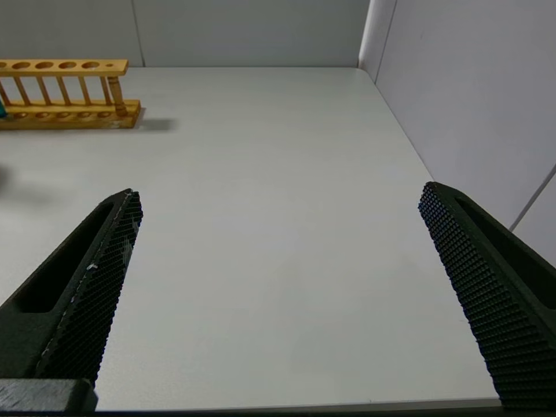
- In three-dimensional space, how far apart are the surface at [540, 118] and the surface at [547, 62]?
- 2.0 inches.
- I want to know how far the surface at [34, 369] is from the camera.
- 2.5 inches.
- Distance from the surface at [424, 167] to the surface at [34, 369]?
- 22.6 inches.
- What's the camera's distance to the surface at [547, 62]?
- 14.3 inches.
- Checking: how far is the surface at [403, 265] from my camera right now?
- 16.1 inches.
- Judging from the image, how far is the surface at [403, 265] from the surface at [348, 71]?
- 22.1 inches.
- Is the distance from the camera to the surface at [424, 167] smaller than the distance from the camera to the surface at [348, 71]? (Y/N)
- Y.
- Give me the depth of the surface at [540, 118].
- 14.5 inches.
